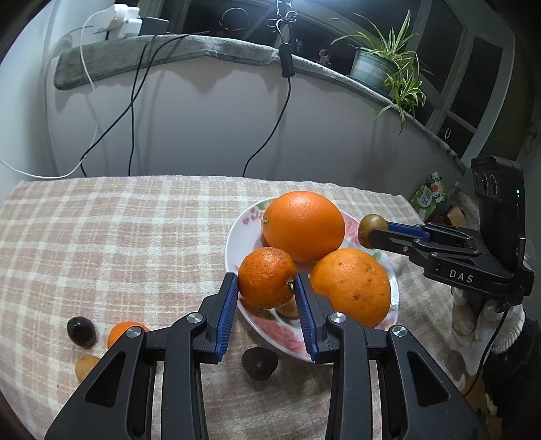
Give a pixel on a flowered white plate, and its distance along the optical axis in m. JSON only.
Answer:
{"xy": [237, 233], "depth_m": 0.175}

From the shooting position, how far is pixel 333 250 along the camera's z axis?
0.17m

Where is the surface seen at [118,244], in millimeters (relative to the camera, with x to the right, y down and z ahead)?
(-142, 19, 161)

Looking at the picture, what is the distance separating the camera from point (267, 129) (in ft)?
1.30

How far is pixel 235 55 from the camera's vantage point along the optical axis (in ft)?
0.86

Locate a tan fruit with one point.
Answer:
(85, 367)

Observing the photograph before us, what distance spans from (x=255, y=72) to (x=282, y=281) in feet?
1.17

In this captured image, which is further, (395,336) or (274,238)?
(274,238)

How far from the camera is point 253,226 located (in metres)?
0.20

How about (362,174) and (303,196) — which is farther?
(362,174)

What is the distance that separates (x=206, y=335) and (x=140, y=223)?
164 mm

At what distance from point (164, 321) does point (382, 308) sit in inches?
6.47

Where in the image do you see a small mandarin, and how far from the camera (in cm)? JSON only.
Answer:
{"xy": [267, 276], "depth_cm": 11.1}

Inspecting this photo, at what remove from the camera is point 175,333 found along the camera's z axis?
0.07 meters

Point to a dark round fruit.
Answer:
(80,331)

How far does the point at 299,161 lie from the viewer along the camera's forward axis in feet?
1.57

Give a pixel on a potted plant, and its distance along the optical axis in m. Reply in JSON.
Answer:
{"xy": [375, 64], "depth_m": 0.356}

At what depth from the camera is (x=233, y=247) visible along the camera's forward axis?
0.540ft

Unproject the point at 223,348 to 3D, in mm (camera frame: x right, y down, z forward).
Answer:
(-17, 49, 71)

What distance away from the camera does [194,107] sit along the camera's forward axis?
12.63 inches

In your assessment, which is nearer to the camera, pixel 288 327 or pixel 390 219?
pixel 288 327

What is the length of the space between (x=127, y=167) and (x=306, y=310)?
445 mm
